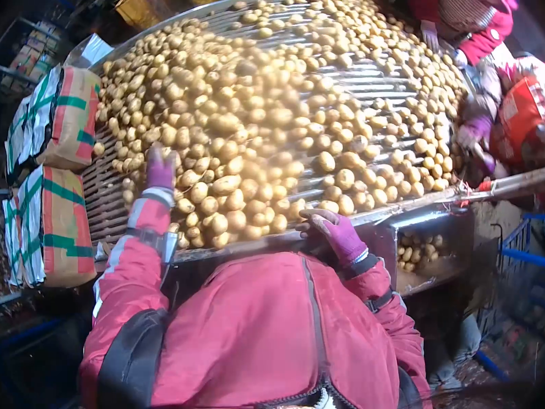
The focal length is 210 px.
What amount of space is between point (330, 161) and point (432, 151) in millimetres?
382

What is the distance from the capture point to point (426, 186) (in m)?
0.527

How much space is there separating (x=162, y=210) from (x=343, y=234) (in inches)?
14.46

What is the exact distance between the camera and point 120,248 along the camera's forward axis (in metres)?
0.309

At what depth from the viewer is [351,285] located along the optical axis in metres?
0.336

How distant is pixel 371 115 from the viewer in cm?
54.4

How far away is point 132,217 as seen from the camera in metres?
0.358

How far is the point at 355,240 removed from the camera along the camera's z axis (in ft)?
1.203

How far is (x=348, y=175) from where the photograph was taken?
542 mm

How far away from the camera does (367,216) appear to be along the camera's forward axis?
53.2cm

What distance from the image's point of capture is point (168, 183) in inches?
17.75

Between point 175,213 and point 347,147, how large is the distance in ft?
1.806

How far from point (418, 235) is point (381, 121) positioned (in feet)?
1.527

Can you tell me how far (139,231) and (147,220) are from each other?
0.030m

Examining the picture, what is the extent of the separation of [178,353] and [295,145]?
534 millimetres

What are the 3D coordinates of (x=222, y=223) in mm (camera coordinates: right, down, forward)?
(-122, 46, 506)

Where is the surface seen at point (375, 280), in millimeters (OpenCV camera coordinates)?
(190, 138, 334)

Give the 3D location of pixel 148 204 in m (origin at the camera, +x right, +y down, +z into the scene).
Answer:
(-0.254, 0.000, 0.377)
